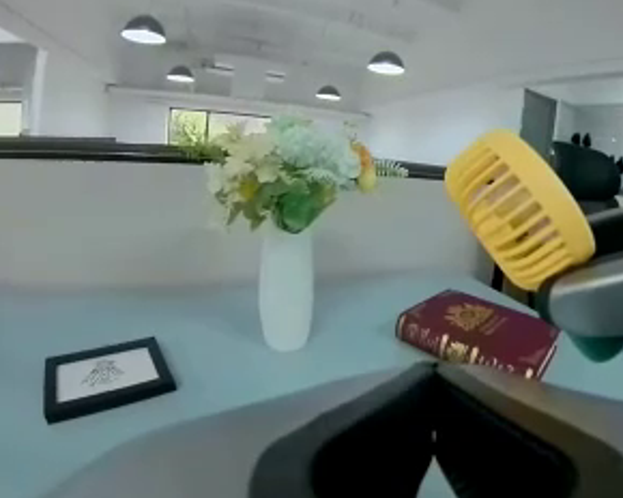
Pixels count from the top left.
Q: What's the z-distance of the fan at pixel <518, 207> from the camera? No need to be exact. Answer in a sentence.
A: From where the picture was taken, the fan at pixel <518, 207> is about 0.1 m away.
Q: How far is the point at <142, 59> from me, looking through this camera? No need to be exact. Answer in a sentence.
A: In camera coordinates, the point at <142, 59> has a depth of 5.3 m.
Q: Work out how far the point at <316, 93> is from the camera's viewpoint. No need to be exact. Answer in a sentence.
A: Along the camera's viewing axis, the point at <316, 93> is 5.5 m out.
Q: how far past the point at <185, 372> is the point at <450, 56>, depth-wise
No need to be exact. Answer in a sentence.
A: Taking the point at <185, 372> as the reference, the point at <450, 56> is farther away by 3.4 m.
Q: Compute the depth of the point at <301, 24> in camera coordinates. No need to be exact. Answer in a sentence.
A: The point at <301, 24> sits 4.4 m from the camera.
Q: Where along the depth axis is the point at <559, 359>, counting from the camera? No need to be exact. Answer in a sentence.
A: The camera is separated from the point at <559, 359> by 0.4 m.
